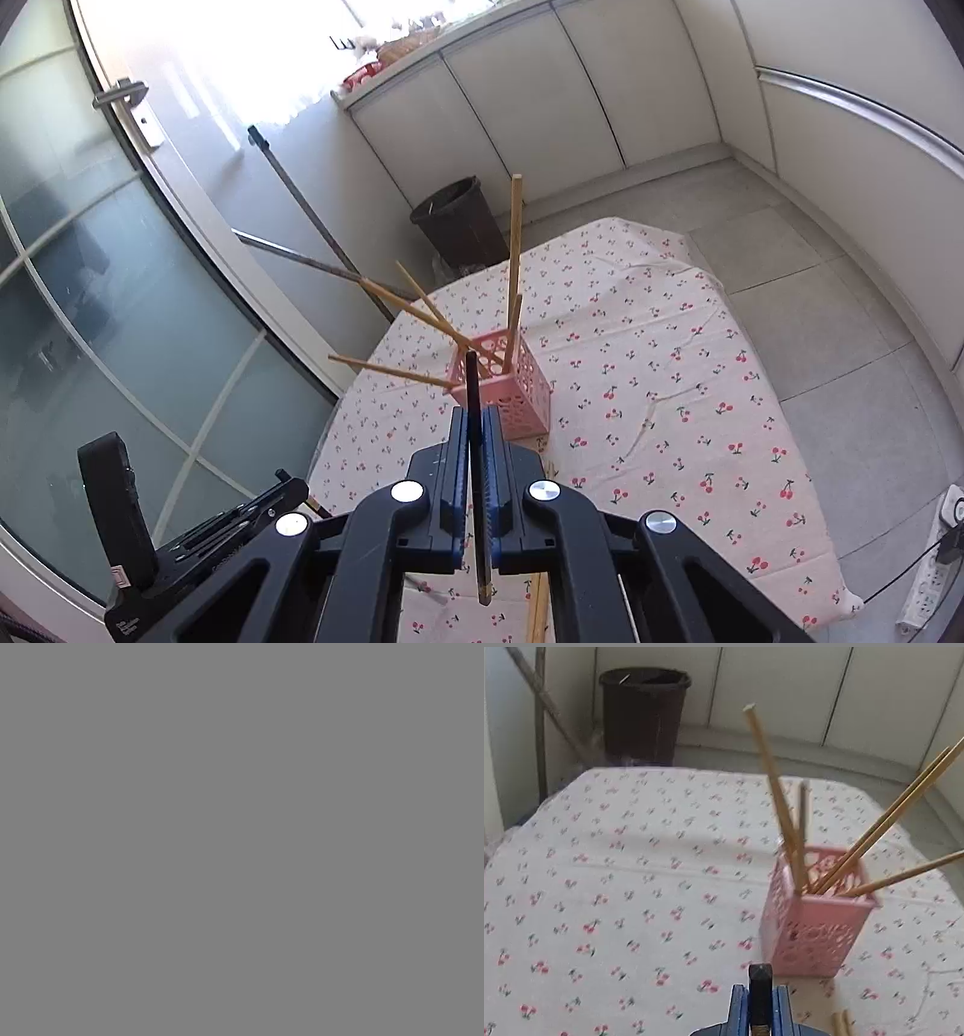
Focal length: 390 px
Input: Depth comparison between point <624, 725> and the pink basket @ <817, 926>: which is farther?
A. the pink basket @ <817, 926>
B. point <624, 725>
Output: B.
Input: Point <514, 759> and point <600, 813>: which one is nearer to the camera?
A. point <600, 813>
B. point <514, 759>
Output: A.
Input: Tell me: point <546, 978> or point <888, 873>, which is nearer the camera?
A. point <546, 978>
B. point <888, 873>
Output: A.
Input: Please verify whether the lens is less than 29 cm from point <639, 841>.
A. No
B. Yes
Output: A.
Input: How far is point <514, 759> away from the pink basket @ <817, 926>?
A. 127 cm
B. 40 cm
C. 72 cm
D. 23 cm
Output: C.
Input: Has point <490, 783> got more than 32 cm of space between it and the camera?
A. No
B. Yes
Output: B.
